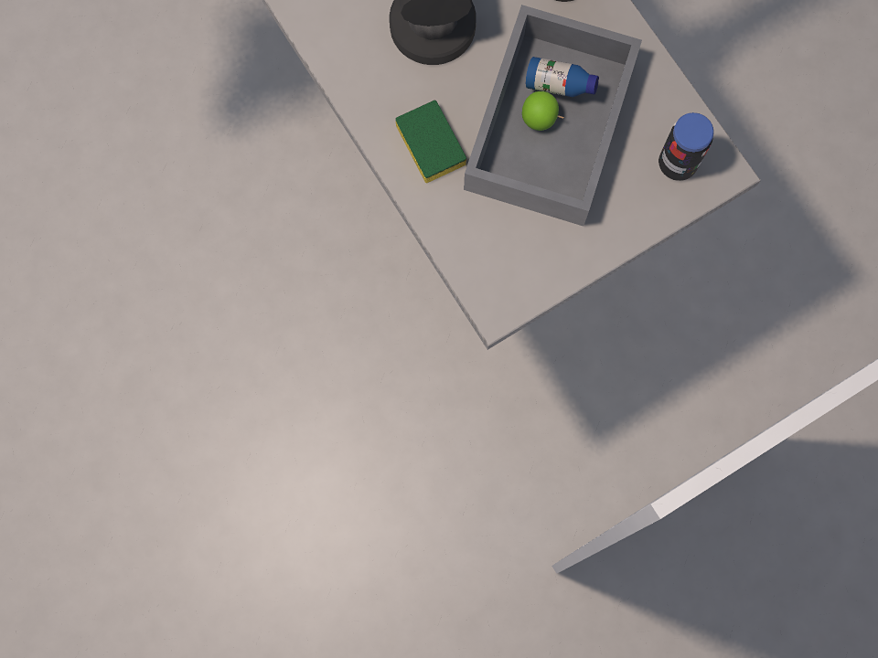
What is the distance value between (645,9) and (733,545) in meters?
1.29

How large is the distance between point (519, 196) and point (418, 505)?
1.03 meters

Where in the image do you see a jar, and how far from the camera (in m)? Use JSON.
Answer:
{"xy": [686, 146], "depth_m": 1.923}

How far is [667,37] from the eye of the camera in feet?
10.13

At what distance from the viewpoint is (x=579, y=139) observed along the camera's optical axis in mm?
2069

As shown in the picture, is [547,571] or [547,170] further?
[547,571]

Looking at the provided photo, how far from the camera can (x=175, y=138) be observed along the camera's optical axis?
119.21 inches

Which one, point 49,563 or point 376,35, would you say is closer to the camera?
point 376,35

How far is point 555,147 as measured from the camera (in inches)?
81.31

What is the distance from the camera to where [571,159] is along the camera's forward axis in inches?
81.12

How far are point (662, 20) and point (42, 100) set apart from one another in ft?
4.92

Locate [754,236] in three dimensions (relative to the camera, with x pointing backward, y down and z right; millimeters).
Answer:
(-2970, -215, 732)

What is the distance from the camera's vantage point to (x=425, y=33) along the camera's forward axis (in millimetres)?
2056

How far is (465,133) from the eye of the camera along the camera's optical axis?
6.805 feet

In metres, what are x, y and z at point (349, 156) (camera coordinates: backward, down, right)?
(-3.017, -0.406, -0.210)

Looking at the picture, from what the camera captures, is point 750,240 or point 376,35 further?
point 750,240

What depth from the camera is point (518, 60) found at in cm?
210.1

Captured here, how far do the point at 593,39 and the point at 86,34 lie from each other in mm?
1531
